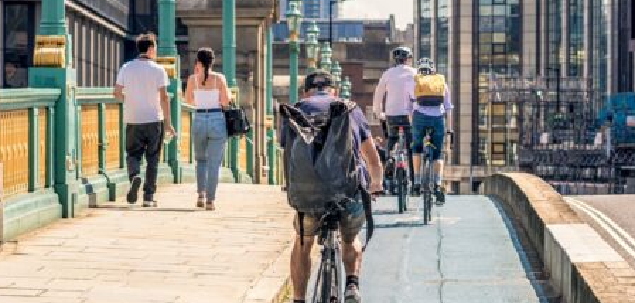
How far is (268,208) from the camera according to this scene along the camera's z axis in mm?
20908

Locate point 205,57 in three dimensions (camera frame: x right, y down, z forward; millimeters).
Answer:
(-1247, -1050, 20124)

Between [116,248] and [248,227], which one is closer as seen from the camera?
[116,248]

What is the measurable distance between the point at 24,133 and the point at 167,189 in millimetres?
7783

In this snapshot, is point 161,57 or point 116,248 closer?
point 116,248

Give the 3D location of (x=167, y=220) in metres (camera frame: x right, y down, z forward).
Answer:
(-1.52, 0.69, 18.20)

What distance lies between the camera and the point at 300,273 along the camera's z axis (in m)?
10.6

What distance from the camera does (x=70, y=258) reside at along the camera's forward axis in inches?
560

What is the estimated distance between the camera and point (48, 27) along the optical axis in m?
18.4

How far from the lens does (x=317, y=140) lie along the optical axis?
9962 mm

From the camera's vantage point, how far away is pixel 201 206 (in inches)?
792

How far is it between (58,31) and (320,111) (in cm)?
884

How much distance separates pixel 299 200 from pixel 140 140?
9.62m

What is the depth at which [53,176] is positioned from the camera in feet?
57.8

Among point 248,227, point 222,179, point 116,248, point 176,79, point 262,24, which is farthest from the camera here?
point 262,24

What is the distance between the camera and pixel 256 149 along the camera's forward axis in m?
41.1

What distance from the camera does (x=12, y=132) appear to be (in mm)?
15802

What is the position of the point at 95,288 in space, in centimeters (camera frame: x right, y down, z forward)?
(-154, 94, 1242)

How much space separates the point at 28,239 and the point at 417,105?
618 cm

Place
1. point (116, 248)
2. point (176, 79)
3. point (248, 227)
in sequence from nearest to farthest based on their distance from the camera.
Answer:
point (116, 248), point (248, 227), point (176, 79)

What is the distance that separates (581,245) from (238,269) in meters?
2.63

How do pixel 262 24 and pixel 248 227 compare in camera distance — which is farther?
pixel 262 24

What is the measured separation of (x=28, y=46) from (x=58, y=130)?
190 ft
